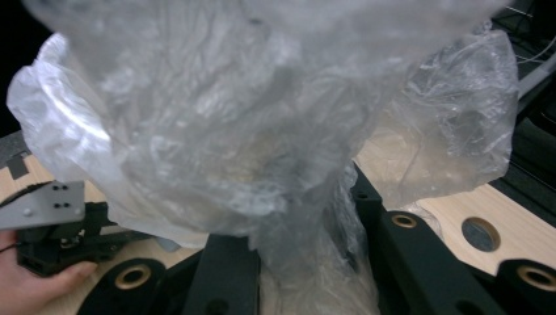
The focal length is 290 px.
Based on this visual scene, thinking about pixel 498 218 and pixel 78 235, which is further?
pixel 498 218

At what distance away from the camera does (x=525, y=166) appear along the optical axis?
1218 mm

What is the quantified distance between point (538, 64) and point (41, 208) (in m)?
2.165

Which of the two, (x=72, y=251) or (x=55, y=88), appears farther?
(x=72, y=251)

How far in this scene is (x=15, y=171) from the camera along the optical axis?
44.3 centimetres

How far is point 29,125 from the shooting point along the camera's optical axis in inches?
8.56

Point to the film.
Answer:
(262,131)

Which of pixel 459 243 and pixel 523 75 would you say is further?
pixel 523 75

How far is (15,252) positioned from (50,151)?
0.448ft

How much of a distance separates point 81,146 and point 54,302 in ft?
0.867

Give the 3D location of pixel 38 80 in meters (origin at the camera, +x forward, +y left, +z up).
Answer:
(0.208, 0.175, 0.056)

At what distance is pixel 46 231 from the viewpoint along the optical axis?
263 mm

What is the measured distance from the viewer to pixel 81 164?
177mm

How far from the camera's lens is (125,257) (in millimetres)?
366

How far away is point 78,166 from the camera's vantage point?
180 mm

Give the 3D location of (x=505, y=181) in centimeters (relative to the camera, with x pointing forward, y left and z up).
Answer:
(117.3, -94.6, -10.2)

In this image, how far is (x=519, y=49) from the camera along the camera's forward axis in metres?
1.635

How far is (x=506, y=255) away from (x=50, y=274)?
0.533 metres
